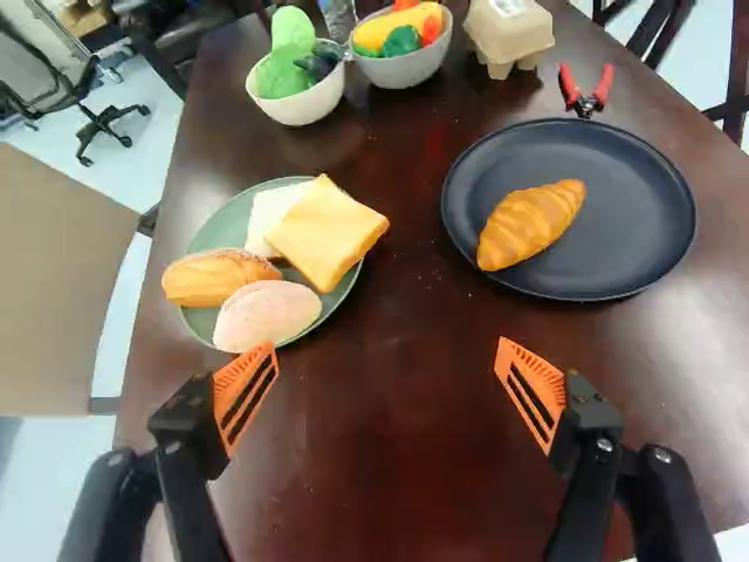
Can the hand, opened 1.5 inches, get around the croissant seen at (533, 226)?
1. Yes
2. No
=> 2
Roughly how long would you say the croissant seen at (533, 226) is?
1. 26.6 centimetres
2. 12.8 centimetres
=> 2
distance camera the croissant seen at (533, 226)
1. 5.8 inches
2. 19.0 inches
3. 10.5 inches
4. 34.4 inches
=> 3
